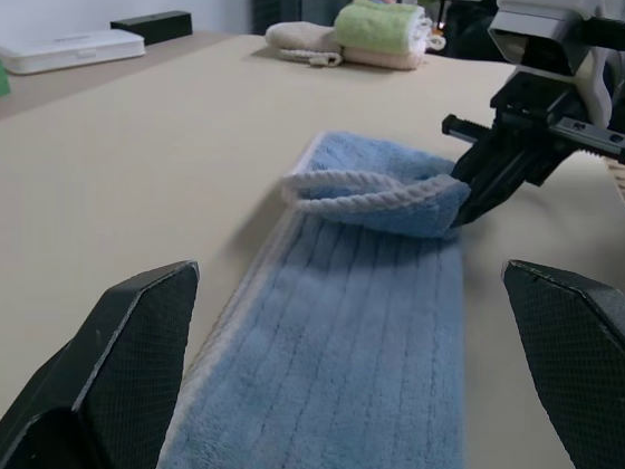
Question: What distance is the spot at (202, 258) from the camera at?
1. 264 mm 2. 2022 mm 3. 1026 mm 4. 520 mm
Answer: 1. 264 mm

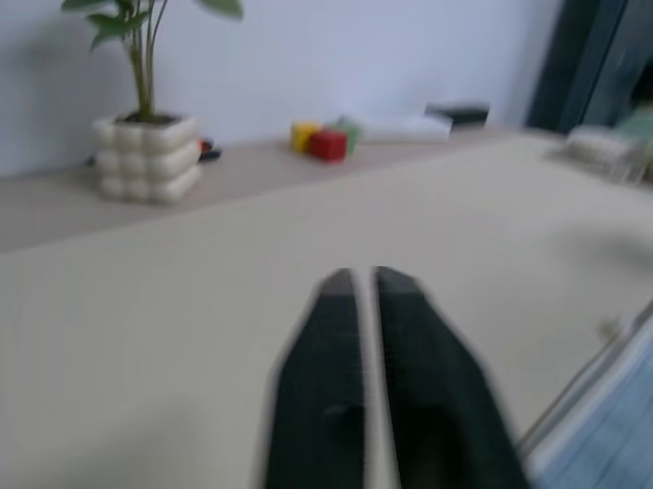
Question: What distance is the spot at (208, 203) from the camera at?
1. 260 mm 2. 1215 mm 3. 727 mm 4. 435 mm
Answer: 4. 435 mm

